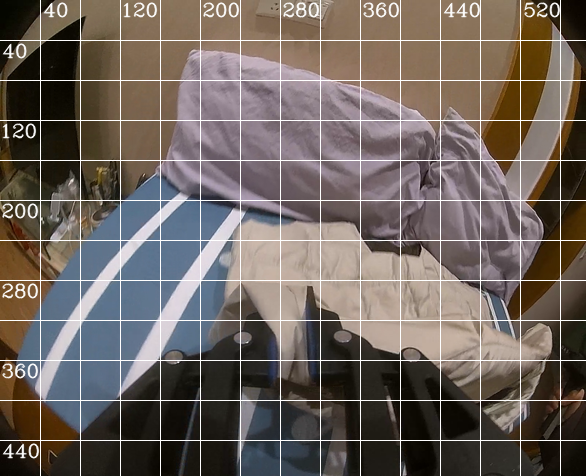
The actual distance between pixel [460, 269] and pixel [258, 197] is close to 56.9 cm.
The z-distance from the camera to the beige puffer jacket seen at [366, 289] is 33.3 cm.
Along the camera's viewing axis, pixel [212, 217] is 42.2 cm out.
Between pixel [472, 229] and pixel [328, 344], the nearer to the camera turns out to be pixel [328, 344].
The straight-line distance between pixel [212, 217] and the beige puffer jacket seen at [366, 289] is 31.1 cm.
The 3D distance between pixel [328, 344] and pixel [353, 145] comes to 40.8 cm.
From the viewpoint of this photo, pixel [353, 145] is 40.1 cm away.
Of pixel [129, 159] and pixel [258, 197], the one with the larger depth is pixel [129, 159].
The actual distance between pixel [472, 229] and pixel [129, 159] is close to 112.5 cm.
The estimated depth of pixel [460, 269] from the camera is 49.5 cm.
